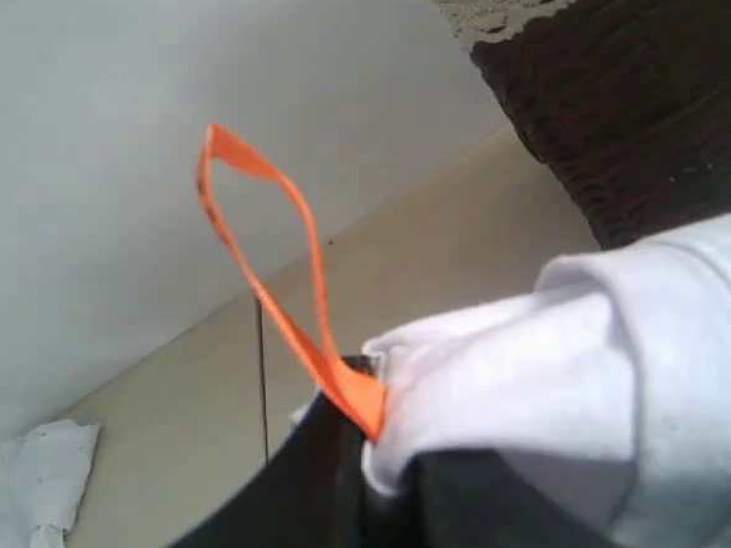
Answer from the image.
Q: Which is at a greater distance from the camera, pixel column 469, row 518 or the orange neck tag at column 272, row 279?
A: That would be the orange neck tag at column 272, row 279.
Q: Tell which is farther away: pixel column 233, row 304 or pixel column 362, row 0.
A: That's pixel column 233, row 304.
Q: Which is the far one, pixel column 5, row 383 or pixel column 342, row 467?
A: Pixel column 5, row 383, by depth.
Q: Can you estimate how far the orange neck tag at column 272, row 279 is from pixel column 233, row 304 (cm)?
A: Best guess: 6.7 cm.
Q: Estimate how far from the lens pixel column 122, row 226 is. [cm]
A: 69.9 cm from the camera.
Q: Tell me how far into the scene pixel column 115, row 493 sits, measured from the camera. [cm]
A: Close to 77.8 cm.
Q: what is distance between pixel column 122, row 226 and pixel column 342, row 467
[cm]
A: Around 68.0 cm, point to point.
